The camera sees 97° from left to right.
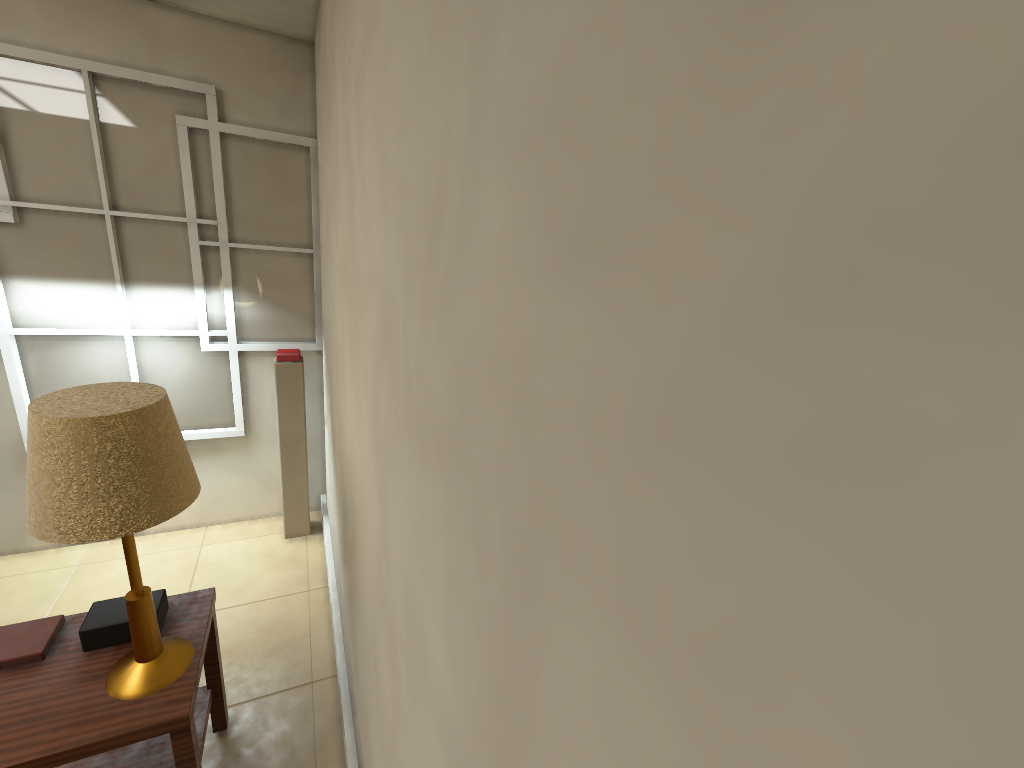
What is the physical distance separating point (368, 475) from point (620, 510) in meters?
1.011

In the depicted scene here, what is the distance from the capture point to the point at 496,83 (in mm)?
353

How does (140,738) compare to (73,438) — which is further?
(140,738)

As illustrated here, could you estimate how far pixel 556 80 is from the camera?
0.901 feet

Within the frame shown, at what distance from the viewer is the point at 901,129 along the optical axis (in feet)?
0.397

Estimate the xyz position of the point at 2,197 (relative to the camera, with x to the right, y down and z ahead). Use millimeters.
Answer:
(-2411, -882, 2147)

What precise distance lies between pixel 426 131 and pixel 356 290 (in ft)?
2.459

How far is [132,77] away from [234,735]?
119.08 inches

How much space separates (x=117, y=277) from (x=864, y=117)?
3.199m

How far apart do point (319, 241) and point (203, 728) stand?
2386 mm

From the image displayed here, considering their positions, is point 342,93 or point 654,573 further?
point 342,93

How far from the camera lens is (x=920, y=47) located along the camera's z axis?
4.59 inches

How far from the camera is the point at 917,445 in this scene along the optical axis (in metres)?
0.121

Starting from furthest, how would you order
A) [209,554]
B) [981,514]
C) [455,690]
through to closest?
[209,554]
[455,690]
[981,514]

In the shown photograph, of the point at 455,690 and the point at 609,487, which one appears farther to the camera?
the point at 455,690

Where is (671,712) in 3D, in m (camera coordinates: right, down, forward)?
(0.073, 0.150, 0.207)

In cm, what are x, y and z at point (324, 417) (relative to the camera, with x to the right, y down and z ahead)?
(-130.2, 23.3, 315.2)

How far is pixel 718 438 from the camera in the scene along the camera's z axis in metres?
0.178

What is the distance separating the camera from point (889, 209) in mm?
124

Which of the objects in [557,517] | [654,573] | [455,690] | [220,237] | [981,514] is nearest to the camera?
[981,514]

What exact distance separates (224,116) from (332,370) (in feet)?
5.008

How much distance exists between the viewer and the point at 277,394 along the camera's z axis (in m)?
2.702

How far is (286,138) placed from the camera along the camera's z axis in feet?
8.273
